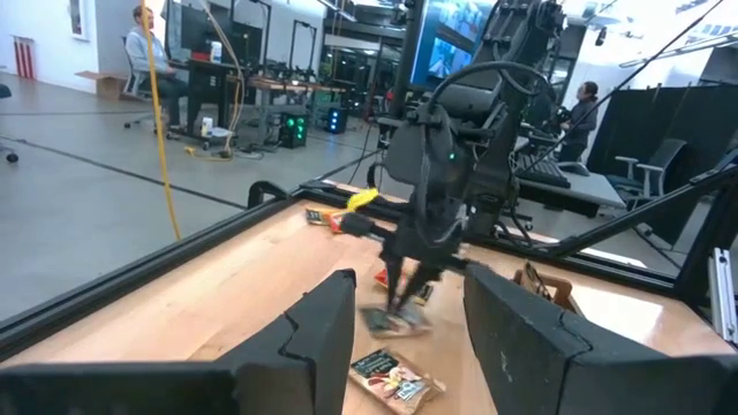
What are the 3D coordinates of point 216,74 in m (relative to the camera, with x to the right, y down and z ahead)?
(-1.722, -1.513, 4.103)

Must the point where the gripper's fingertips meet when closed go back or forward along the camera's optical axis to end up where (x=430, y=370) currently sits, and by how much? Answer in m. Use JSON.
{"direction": "forward", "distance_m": 0.254}

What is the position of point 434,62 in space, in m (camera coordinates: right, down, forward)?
(0.211, -0.505, 1.267)

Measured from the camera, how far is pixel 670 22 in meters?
4.116

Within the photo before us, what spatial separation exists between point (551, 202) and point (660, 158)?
355.6cm

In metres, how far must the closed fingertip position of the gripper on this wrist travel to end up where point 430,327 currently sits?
0.341

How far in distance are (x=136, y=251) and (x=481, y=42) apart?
214.8 centimetres

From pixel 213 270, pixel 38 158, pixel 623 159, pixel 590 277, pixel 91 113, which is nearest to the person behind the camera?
pixel 213 270

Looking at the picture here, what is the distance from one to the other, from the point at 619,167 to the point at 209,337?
4940 millimetres

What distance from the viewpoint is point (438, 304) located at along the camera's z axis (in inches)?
19.04

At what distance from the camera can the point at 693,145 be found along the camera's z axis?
3394mm

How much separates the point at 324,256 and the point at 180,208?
2489 millimetres

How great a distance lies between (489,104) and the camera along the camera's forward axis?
0.411 meters

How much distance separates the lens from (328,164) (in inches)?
180.19

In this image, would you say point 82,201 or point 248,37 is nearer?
point 82,201

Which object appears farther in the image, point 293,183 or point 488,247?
point 293,183

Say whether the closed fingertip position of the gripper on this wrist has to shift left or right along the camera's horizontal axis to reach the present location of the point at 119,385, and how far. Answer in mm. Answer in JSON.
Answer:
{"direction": "left", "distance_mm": 34}

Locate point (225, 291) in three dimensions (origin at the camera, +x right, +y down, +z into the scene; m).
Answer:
(-0.167, 0.091, 0.424)

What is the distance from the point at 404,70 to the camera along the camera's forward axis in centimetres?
119.9

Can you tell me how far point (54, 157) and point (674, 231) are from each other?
18.691 feet

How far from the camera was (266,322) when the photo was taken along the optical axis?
1.269 ft

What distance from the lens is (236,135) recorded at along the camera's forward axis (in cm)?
463.4

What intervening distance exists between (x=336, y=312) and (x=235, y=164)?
4128 millimetres

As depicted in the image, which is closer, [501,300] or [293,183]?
[501,300]

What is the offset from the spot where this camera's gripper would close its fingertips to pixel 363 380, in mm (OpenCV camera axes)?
(-17, 130, 218)

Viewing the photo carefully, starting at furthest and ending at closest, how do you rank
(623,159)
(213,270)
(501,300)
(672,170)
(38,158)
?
(623,159), (672,170), (38,158), (213,270), (501,300)

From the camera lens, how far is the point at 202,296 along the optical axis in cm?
40.4
